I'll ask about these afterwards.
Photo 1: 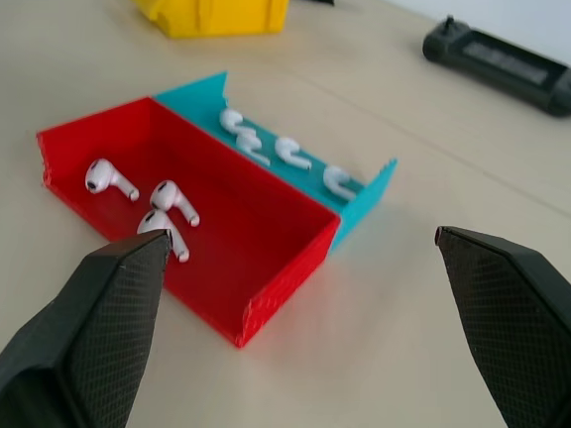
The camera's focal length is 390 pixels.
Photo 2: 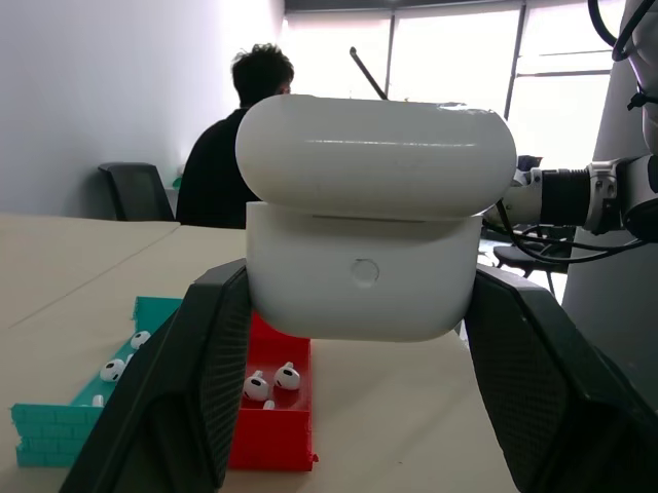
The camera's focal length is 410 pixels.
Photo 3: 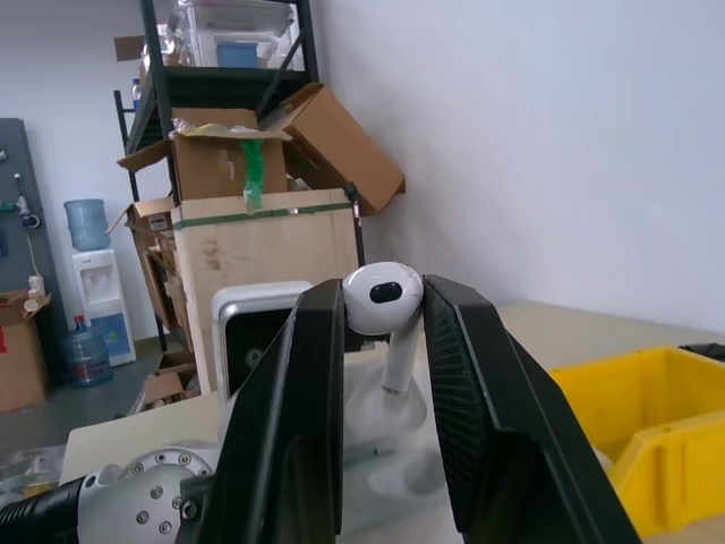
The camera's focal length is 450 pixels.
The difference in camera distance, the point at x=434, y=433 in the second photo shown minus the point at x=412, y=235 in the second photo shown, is 17.2 centimetres.
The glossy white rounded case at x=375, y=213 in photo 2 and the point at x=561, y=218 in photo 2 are 34.7 centimetres apart.
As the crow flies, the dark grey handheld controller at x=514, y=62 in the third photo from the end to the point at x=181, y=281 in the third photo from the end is 53.5 centimetres.
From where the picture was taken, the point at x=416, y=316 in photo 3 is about 9.9 centimetres away.
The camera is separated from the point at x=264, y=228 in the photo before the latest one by 8.6 centimetres.
